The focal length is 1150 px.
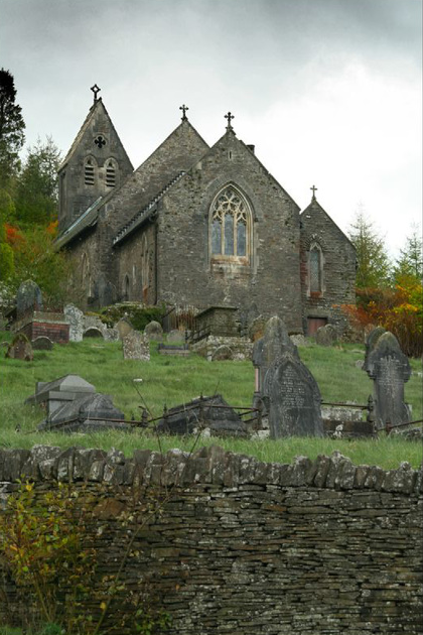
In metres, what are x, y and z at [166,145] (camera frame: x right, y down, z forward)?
(-2.17, -8.33, 55.68)

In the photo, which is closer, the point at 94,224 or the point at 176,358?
the point at 176,358

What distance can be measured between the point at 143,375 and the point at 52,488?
57.0ft

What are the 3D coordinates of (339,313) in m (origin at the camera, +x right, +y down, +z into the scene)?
(5.72, -0.16, 51.13)

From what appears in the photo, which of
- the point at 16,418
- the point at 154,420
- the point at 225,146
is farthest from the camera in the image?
the point at 225,146

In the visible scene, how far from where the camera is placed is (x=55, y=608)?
11.8 meters

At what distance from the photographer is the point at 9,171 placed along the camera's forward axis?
2512cm

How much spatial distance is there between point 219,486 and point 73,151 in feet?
179

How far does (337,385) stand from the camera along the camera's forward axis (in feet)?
97.6

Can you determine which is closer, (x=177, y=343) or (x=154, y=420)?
(x=154, y=420)

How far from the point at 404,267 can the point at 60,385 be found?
4009 centimetres

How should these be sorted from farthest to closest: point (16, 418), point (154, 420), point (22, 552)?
point (16, 418) → point (154, 420) → point (22, 552)

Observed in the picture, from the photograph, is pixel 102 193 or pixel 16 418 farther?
pixel 102 193

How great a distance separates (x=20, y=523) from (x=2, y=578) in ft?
2.07

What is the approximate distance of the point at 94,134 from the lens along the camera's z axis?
2551 inches

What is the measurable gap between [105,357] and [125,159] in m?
33.1

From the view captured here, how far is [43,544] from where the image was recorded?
39.1 ft

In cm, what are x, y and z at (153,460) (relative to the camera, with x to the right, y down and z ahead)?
(-64, 156, 1260)

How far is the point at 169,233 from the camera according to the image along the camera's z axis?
48.8 metres

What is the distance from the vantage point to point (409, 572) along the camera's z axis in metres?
12.5

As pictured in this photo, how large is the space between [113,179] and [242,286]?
62.7 feet

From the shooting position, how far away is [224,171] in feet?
163

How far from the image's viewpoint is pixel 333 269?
52.4 m
